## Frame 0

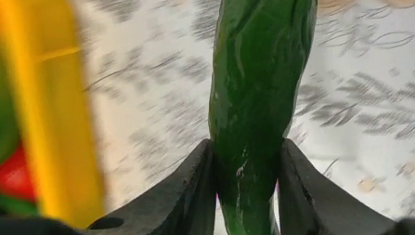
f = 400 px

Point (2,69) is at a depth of 262 millimetres.
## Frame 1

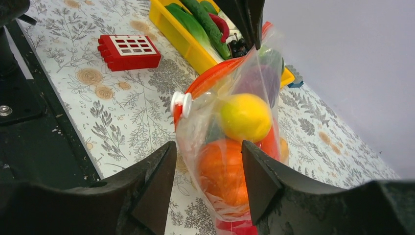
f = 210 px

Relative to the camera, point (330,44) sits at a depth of 671 millimetres.
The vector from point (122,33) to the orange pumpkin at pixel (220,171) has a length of 425 millimetres.
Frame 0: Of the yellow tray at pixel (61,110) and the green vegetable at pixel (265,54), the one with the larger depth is the yellow tray.
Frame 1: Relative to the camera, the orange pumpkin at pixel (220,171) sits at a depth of 181 millimetres.
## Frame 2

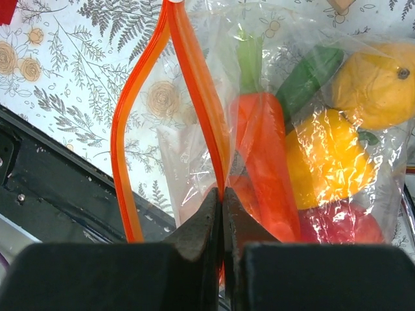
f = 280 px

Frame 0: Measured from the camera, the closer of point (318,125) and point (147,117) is point (318,125).
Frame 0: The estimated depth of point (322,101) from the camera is 239 millimetres.
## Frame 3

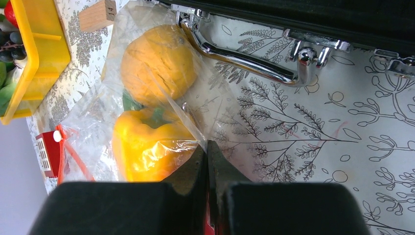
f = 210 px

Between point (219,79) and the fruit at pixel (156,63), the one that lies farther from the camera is point (219,79).
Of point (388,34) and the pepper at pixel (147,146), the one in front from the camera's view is point (388,34).
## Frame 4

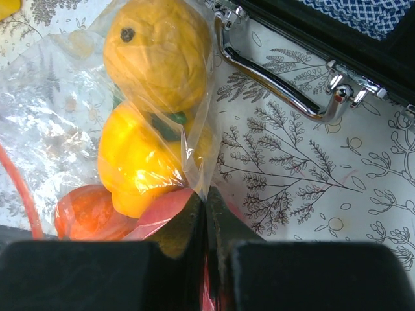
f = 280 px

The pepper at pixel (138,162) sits 166 millimetres from the camera.
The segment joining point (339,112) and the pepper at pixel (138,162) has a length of 120 millimetres.
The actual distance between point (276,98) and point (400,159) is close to 86 millimetres.
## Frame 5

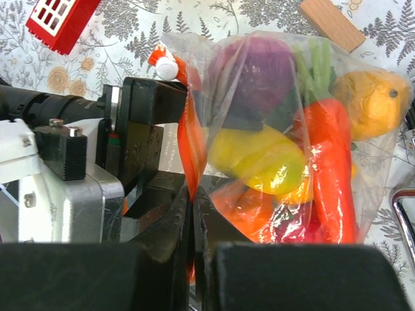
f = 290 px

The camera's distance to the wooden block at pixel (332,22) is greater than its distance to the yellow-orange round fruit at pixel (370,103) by 55 millimetres.
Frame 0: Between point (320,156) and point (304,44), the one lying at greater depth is point (320,156).
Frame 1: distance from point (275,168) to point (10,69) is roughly 372 millimetres
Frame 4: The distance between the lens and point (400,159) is 166 millimetres.
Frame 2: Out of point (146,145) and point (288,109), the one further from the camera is point (146,145).
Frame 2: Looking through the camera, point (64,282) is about 32 millimetres away.
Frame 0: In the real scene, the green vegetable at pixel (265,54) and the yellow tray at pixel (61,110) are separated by 229 millimetres, point to point.
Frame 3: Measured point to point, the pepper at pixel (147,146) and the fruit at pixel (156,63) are 64 millimetres apart.
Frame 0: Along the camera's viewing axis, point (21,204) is 329 millimetres out.
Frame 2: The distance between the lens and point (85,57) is 324 millimetres.
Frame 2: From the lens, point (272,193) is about 195 millimetres away.
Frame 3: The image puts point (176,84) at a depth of 169 millimetres.
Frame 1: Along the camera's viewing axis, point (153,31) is 525 millimetres out.
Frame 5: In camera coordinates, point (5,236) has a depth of 446 millimetres.
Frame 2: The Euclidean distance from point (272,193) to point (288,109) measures 70 millimetres.
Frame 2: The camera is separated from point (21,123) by 365 millimetres.
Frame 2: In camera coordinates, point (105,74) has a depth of 321 millimetres.
